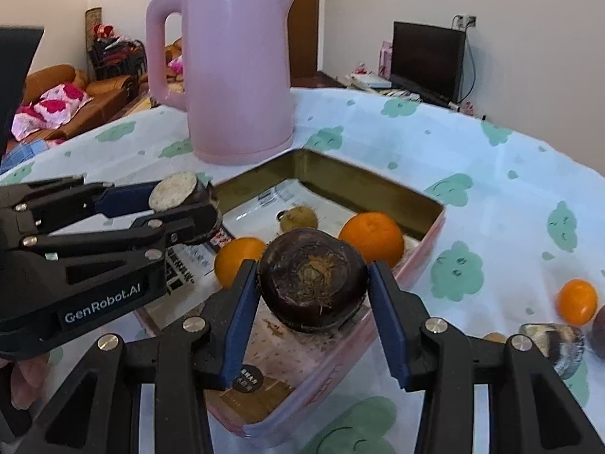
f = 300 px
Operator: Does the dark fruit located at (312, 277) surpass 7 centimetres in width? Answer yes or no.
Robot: No
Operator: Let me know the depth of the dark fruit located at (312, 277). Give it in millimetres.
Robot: 105 millimetres
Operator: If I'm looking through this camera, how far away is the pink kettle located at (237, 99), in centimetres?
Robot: 31 centimetres
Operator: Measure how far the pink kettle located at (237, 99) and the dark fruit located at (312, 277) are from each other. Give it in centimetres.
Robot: 26 centimetres
